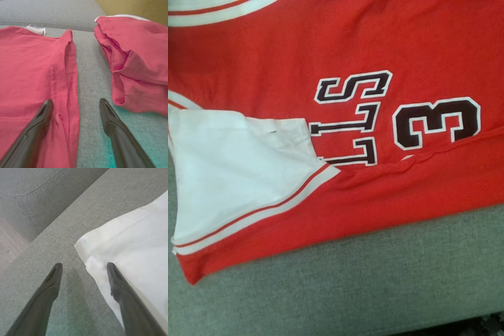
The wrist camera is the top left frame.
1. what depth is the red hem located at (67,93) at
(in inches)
4.2 inches.
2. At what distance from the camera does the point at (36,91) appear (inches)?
4.2 inches.
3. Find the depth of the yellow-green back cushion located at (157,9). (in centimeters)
36.6 centimeters.
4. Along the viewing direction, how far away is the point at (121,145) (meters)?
0.065 meters.
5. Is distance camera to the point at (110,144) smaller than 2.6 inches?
No.
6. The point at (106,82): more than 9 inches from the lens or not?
No.
